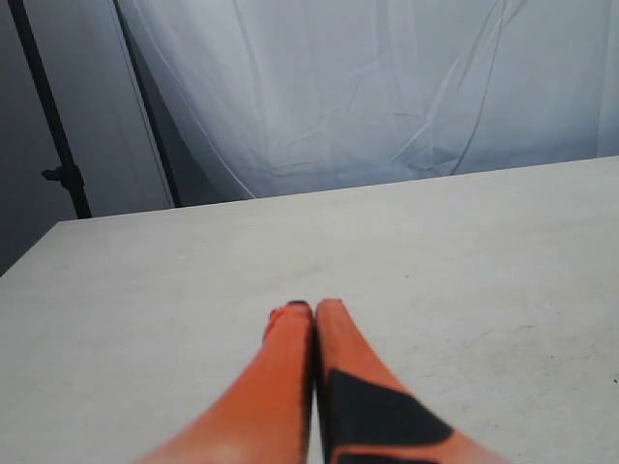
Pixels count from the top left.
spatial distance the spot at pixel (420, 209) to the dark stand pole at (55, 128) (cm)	58.8
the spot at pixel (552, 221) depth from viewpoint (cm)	57.6
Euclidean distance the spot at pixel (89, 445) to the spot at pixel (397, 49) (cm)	63.3
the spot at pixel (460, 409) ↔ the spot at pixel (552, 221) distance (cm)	31.9
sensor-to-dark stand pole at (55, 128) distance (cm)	77.4
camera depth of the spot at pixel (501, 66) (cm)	73.8
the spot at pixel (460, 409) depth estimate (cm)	35.0
